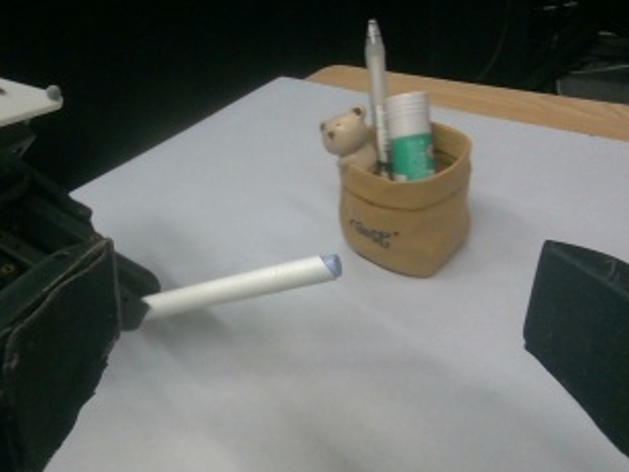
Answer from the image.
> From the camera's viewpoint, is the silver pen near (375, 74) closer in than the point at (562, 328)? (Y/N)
N
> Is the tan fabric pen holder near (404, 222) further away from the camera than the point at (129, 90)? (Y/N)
N
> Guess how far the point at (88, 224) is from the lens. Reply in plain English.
The distance between the lens and the point at (88, 224) is 24.6 cm.
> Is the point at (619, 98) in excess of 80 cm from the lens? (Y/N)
Y
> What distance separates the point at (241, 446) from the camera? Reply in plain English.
The estimated depth of the point at (241, 446) from the camera is 22.6 cm.
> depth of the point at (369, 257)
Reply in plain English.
The point at (369, 257) sits 30.3 cm from the camera.
